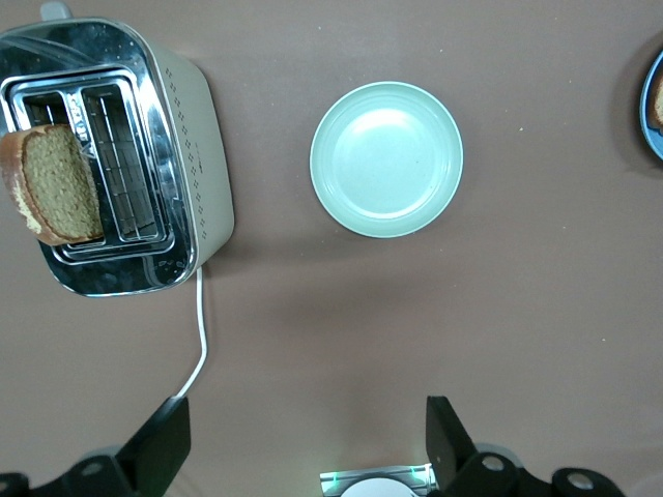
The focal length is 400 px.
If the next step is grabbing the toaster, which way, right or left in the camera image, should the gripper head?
left
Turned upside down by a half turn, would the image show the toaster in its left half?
no
